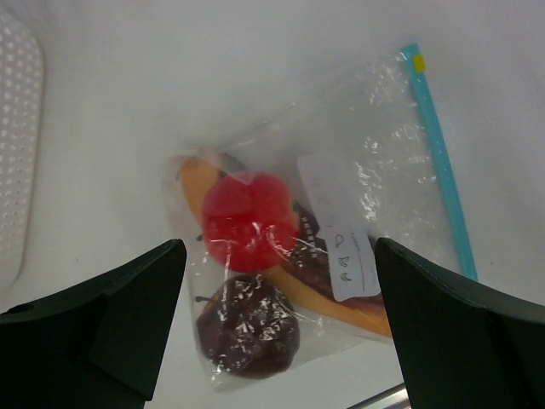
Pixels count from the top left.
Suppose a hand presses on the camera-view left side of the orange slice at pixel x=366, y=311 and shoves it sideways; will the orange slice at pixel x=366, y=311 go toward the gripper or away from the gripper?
away from the gripper

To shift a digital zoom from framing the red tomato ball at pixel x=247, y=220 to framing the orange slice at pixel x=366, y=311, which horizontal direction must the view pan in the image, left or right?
right

